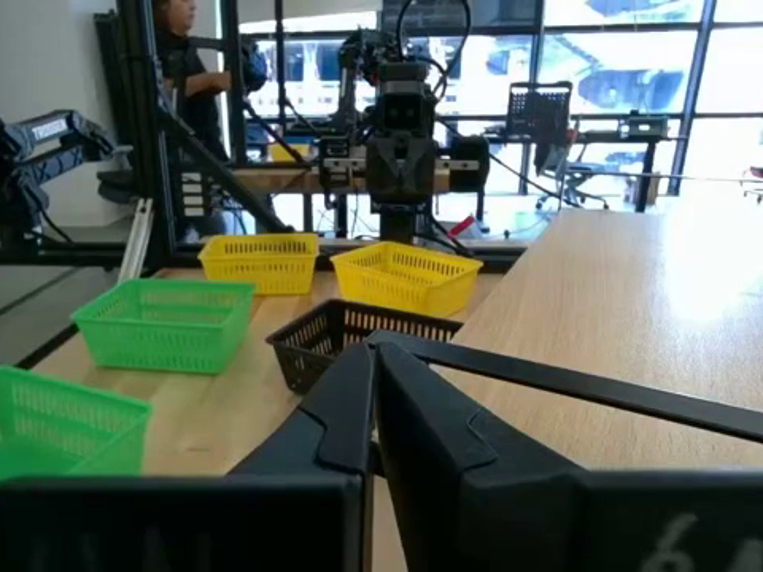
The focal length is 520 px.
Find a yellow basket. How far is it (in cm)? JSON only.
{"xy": [267, 261], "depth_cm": 67.0}
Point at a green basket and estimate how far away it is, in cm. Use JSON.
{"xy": [166, 324], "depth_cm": 46.3}
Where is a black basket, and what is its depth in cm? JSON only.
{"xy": [342, 323], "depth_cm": 51.4}
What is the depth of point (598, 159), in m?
2.554
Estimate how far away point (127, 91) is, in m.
0.698
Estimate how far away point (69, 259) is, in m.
0.831
